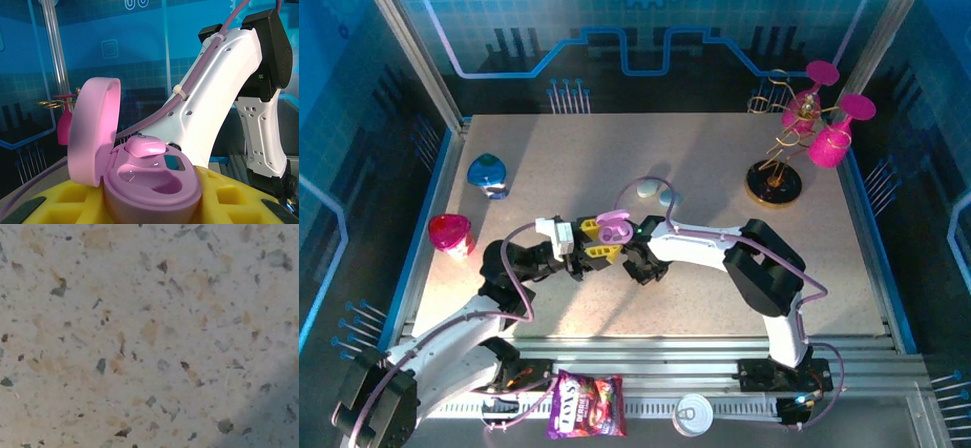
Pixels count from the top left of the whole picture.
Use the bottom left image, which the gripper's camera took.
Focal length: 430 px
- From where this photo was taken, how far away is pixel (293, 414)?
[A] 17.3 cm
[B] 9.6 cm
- B
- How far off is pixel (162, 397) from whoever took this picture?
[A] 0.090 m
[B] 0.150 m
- A
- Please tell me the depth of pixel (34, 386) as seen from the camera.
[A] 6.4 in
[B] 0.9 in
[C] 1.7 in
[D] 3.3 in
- D
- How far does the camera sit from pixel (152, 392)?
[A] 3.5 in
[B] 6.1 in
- A
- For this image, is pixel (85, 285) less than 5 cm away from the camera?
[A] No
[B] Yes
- A
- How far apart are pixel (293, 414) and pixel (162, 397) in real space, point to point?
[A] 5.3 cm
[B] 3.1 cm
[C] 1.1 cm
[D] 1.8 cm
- B
